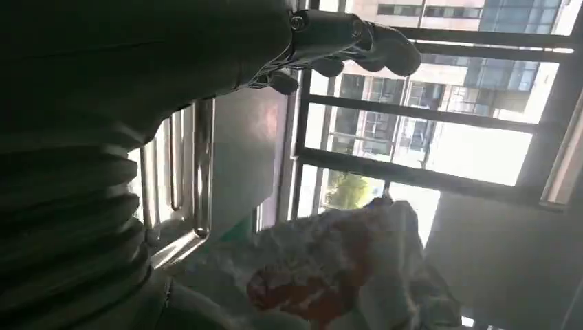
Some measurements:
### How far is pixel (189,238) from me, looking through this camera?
Somewhere near 44.9 centimetres.

